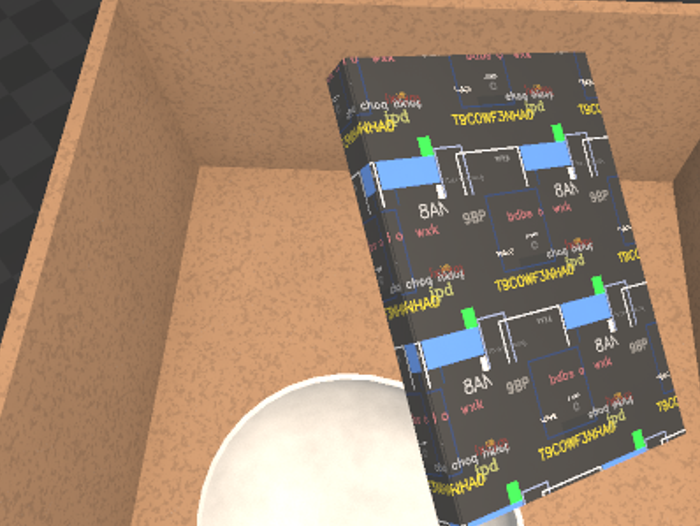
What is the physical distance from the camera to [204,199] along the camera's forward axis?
21.73 inches

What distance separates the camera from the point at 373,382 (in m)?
0.36

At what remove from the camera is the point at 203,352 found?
49.2 centimetres

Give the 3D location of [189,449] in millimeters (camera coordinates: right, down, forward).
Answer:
(-109, 126, 460)

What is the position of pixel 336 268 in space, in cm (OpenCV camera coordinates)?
(-1.0, 0.4, 51.5)

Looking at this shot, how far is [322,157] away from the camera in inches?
21.30

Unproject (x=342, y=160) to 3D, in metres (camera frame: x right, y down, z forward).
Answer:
(-0.006, -0.080, 0.543)

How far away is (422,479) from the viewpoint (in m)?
0.39

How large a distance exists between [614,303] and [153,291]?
11.89 inches

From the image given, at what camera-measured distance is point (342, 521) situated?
0.40 metres

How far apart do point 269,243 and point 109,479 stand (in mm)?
204

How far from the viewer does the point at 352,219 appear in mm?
534

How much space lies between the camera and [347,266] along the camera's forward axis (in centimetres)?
51.5

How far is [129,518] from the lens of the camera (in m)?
0.44
